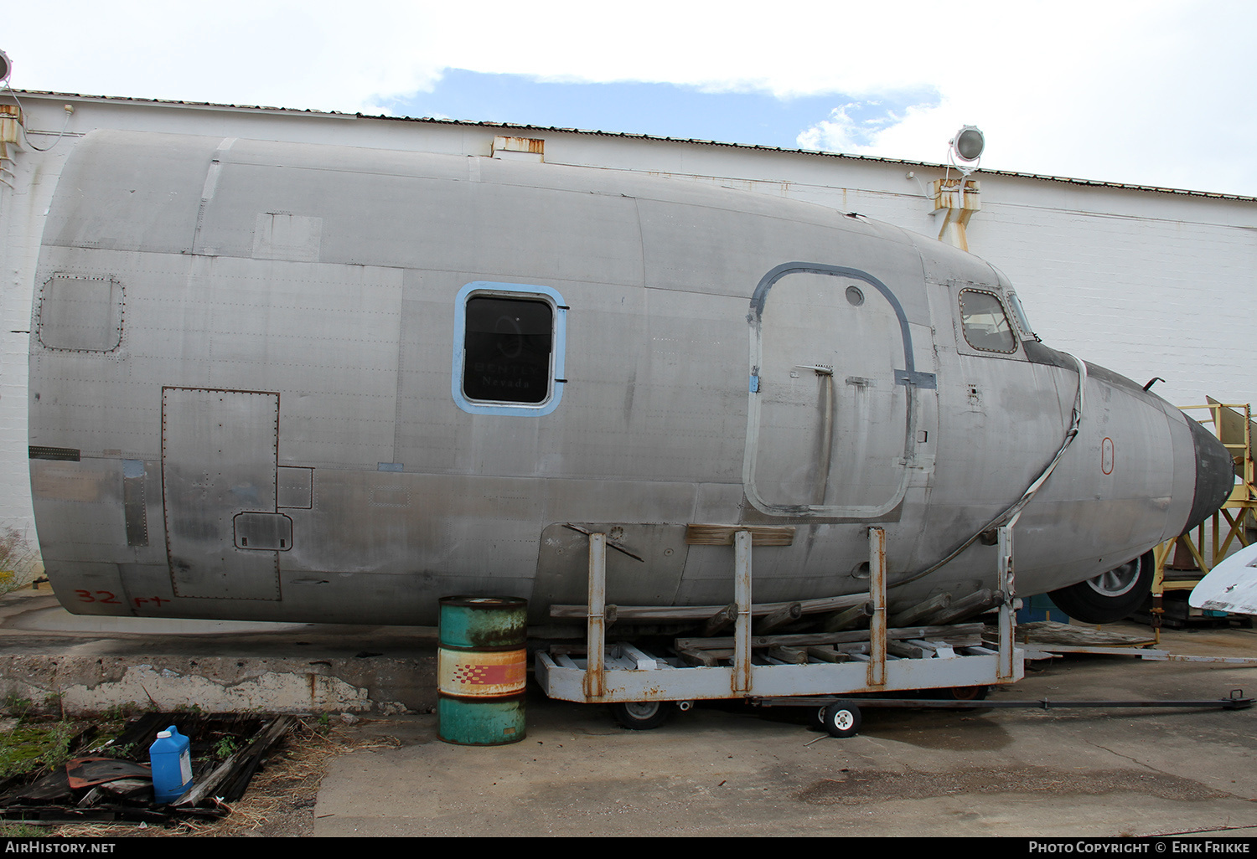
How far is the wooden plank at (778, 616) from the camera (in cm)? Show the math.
Edges: (754, 630), (802, 608)
True size ~ 40.4 cm
Apparent size = sqrt((802 - 754)**2 + (630 - 608)**2) = 53 px
Focal length ~ 820 px
Depth = focal length * true size / apparent size = 820 * 40.4 / 53 = 625.1 cm
